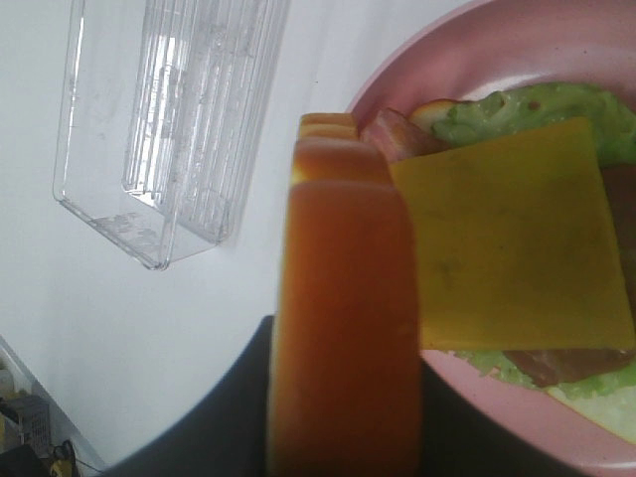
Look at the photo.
How far off is the surface at (x=517, y=233) from the surface at (x=609, y=118), in millimetres? Digits only.
Answer:
49
need distance the surface at (x=332, y=446) to the surface at (x=249, y=273)
I need it in millimetres. Digits only.
Answer:
253
What's the difference between how far the surface at (x=122, y=254) is and how far the surface at (x=254, y=445) is from the camera, in millimetres? Digits only.
Answer:
335
Which one's nearer, the surface at (x=332, y=446) or the surface at (x=609, y=118)?
Answer:
surface at (x=332, y=446)
What distance separates the surface at (x=517, y=233) from the camera, in millimetres? Digits only.
Answer:
183
Tell me which of the surface at (x=568, y=411) and the surface at (x=249, y=273) sits nearer to the lens.
Answer:
surface at (x=568, y=411)
I want to know how far the surface at (x=568, y=411) is from the surface at (x=254, y=445). I need it in millimetres. Digits only.
Answer:
183
